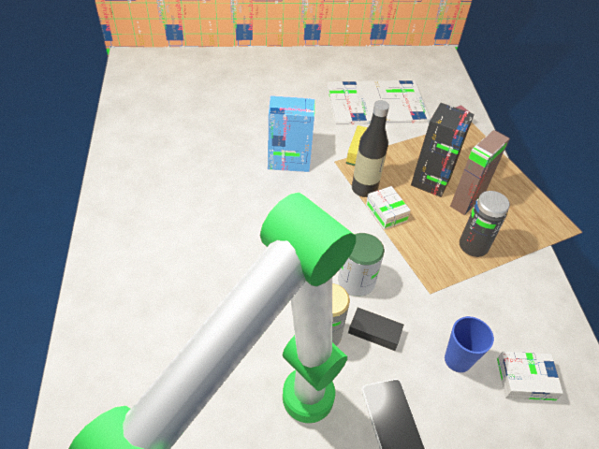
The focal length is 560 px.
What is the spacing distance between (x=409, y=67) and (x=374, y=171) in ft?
1.749

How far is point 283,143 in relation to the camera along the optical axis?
4.016ft

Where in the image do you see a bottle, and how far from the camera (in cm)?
(372, 152), 114.4 cm

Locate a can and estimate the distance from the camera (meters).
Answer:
[362,266], 1.000 meters

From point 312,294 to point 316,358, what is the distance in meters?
0.190

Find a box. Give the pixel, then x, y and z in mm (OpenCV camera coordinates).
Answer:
[478, 171], at (359, -106, 1132)

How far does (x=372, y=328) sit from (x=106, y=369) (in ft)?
1.526

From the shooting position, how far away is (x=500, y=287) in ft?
3.645

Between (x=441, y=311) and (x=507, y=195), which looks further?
(x=507, y=195)

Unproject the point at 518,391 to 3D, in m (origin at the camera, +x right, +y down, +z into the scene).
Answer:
(0.366, 0.278, 0.940)

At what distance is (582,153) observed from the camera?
98.39 inches

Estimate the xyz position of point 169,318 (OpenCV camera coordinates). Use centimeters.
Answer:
(-23.6, 17.1, 102.5)

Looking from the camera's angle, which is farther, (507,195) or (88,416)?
(507,195)

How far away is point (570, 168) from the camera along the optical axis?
2.431m

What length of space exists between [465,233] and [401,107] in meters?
0.452

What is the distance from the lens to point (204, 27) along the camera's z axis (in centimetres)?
154.2

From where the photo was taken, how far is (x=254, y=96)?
4.775ft

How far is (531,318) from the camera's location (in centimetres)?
106.9

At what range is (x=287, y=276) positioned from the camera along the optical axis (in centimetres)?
53.0

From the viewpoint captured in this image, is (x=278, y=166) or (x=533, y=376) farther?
(x=278, y=166)
